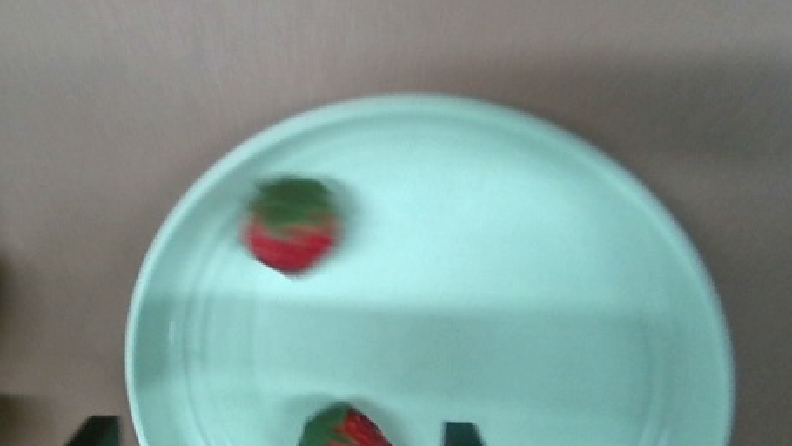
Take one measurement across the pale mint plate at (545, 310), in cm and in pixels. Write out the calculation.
Actual size ≈ 19.5 cm
Edge pixels: (140, 440), (697, 255)
Size in pixels = sqrt((697 - 140)^2 + (440 - 255)^2) = 587 px
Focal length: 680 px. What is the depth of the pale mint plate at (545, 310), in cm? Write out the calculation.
Depth = focal length * actual size / size in pixels = 680 * 19.5 / 587 = 22.6 cm
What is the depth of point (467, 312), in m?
0.235
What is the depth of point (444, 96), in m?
0.225
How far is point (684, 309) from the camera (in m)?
0.206
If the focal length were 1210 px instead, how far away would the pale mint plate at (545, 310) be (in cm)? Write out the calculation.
Depth = focal length * actual size / size in pixels = 1210 * 19.5 / 587 = 40.2 cm
